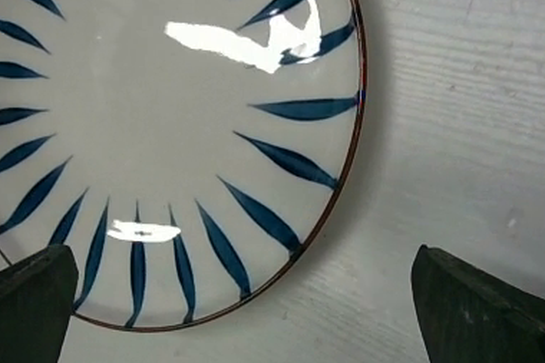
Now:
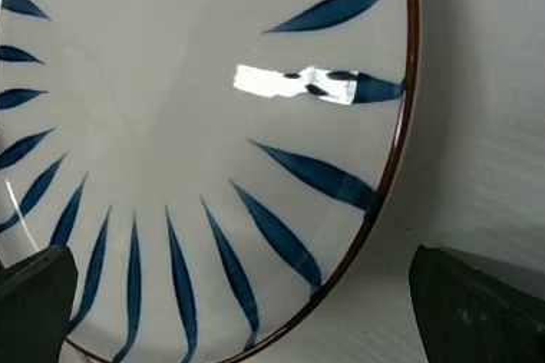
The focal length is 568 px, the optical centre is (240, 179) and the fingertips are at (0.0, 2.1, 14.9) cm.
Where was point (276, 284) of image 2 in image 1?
[213, 281]
